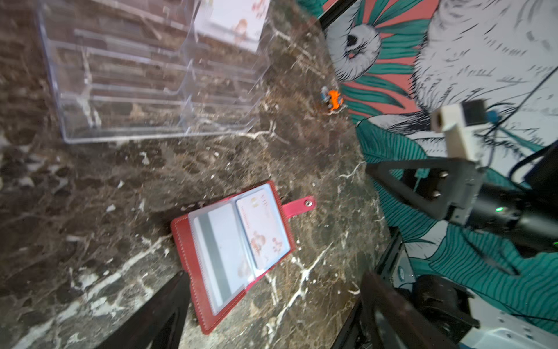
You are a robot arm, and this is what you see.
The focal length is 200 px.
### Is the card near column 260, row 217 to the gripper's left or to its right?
left

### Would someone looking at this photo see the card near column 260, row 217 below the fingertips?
no

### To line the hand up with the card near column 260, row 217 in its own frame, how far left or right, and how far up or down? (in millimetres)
left: 19 and down: 85

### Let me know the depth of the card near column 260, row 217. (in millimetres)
264

